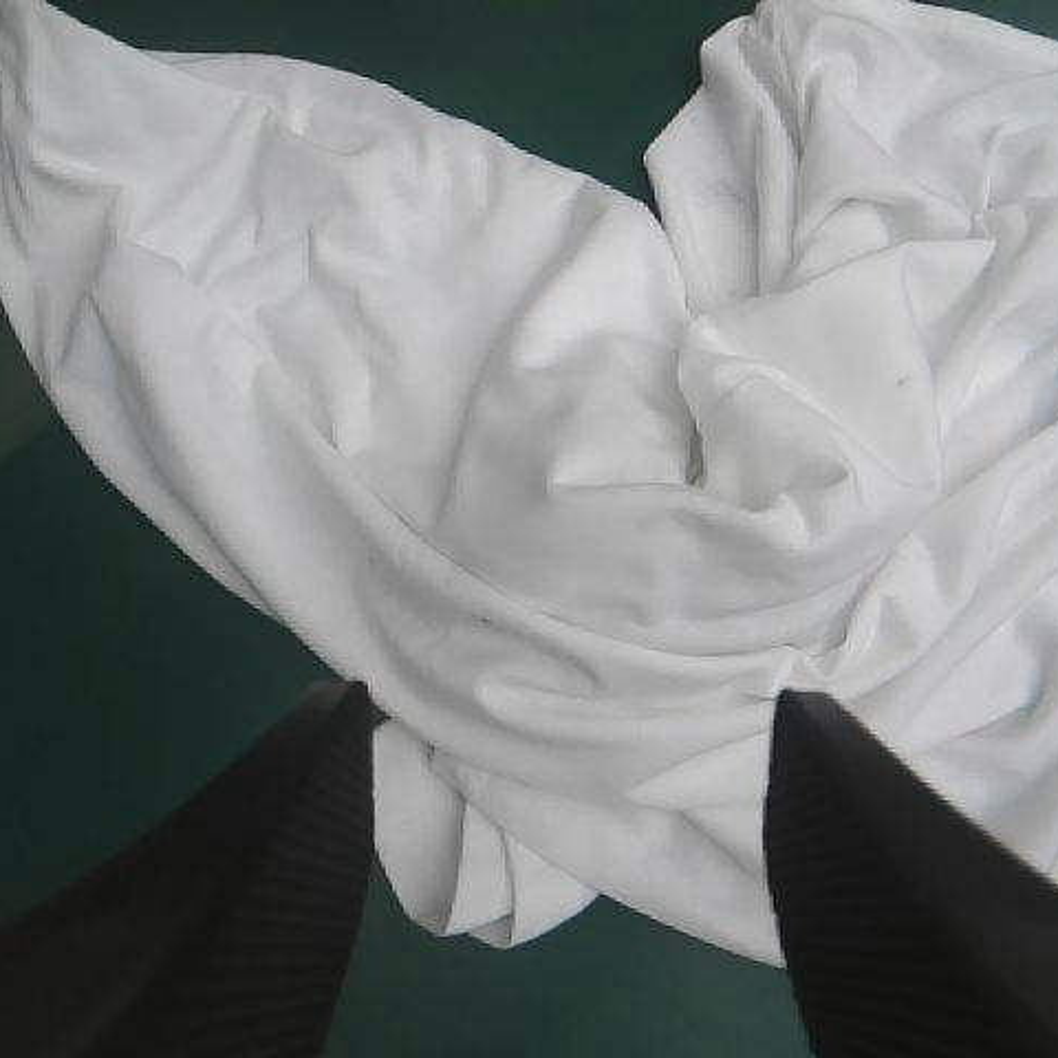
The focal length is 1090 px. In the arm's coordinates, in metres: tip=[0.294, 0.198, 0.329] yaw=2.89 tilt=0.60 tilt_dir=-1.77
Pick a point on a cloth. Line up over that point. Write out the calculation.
Cloth: at (891, 430)
Going straight down, the gripper lands at: (581, 752)
Gap right in the picture ~ 0.104 m
Gap up in the picture ~ 0.108 m
Picture right, in the arm's axes = (cos(yaw), sin(yaw)) = (cos(2.89), sin(2.89)) = (-0.969, 0.249)
Picture up, in the arm's axes = (-sin(yaw), cos(yaw)) = (-0.249, -0.969)
Move = gap right * picture right + gap up * picture up = 0.104 * (-0.969, 0.249) + 0.108 * (-0.249, -0.969) = (-0.128, -0.079) m
Target = tip + move = (0.294, 0.198) + (-0.128, -0.079) = (0.166, 0.119) m
Length of the move = sqrt((-0.128)**2 + (-0.079)**2) = 0.150 m
Already lined up (within 0.02 m)? 0.150 >= 0.02, so no
